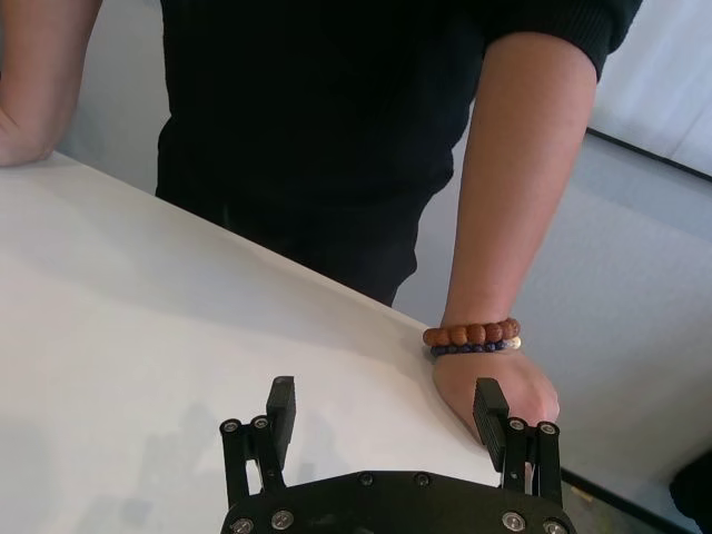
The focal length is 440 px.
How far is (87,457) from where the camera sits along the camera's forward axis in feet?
0.671

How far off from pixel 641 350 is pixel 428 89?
1.161 m

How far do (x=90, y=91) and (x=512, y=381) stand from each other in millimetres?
1666

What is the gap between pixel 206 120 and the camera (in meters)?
0.441

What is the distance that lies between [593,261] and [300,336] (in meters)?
1.071

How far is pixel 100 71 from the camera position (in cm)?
141.4

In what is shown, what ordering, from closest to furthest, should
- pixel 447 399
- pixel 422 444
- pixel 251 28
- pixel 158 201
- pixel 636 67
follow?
pixel 422 444 < pixel 447 399 < pixel 251 28 < pixel 158 201 < pixel 636 67

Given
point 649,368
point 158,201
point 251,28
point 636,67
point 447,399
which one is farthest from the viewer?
point 649,368

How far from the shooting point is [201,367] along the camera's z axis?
0.278 m

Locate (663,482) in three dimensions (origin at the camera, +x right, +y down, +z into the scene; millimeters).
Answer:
(938, 649, 1325)

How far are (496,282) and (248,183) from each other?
0.903ft

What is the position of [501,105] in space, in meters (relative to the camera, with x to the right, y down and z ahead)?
(0.101, -0.114, 0.304)

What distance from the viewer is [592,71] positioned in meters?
0.296

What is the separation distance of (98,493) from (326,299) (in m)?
0.234

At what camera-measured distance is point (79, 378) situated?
0.240 meters

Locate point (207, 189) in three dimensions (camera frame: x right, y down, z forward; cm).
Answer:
(-17.0, -9.1, 50.1)

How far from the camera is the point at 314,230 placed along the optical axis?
47.9cm

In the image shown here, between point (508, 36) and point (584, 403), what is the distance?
1.294m

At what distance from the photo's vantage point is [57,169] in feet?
1.430

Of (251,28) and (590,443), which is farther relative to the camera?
(590,443)

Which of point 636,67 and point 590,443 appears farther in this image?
point 590,443

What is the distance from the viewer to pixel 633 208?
3.579 ft

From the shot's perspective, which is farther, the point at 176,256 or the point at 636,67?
the point at 636,67
